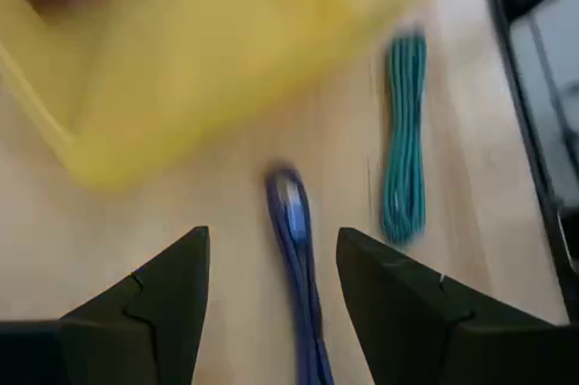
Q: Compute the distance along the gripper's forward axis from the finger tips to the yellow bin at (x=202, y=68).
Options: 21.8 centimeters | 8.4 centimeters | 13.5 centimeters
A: 13.5 centimeters
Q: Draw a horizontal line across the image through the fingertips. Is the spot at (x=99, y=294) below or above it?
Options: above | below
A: below
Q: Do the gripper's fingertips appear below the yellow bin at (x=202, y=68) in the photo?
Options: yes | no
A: yes
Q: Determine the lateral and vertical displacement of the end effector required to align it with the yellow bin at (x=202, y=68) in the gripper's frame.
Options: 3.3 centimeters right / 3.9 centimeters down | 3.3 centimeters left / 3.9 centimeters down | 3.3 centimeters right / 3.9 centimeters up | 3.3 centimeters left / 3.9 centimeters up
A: 3.3 centimeters left / 3.9 centimeters up
